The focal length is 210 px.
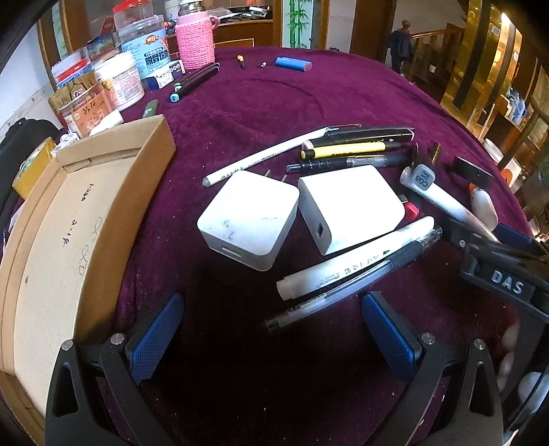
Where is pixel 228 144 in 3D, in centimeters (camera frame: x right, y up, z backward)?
(-4.2, 8.1, -18.3)

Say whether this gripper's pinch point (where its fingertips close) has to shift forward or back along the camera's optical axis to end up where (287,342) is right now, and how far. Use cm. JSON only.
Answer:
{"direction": "back", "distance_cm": 3.0}

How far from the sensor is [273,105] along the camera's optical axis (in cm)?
22.6

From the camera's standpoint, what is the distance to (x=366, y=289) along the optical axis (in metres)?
0.114

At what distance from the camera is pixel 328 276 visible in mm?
106

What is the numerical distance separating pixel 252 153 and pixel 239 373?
16.5 centimetres

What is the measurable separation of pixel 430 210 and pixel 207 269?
183 millimetres

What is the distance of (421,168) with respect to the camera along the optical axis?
91 mm

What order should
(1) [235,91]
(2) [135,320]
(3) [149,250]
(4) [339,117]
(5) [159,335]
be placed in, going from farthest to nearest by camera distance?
(1) [235,91] > (4) [339,117] > (3) [149,250] > (2) [135,320] > (5) [159,335]

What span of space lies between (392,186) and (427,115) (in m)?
0.257

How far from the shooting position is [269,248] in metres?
0.103

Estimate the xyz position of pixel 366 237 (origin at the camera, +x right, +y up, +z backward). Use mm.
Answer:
(54, -4, -115)

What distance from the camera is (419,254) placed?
0.116 meters

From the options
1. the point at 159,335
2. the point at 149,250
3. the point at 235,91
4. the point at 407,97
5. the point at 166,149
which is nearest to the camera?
the point at 159,335

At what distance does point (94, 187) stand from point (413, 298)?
0.955 ft

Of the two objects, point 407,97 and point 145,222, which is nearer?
point 145,222

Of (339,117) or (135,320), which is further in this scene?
(339,117)

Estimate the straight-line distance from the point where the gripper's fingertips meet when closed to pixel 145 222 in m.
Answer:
0.104

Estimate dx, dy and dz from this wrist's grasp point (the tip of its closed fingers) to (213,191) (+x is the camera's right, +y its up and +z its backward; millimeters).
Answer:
(-45, 64, -21)

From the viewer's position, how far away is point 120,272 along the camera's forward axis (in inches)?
4.24

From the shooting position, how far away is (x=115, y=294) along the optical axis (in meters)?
0.101

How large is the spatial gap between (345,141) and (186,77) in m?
0.319

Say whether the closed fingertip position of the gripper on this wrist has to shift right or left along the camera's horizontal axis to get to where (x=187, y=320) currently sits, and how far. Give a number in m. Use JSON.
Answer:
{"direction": "left", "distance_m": 0.048}

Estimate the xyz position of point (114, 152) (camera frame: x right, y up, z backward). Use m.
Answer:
(-0.168, 0.083, -0.164)

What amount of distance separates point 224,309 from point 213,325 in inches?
0.44

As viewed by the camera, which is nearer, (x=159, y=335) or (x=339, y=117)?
(x=159, y=335)

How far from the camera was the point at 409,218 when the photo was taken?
136mm
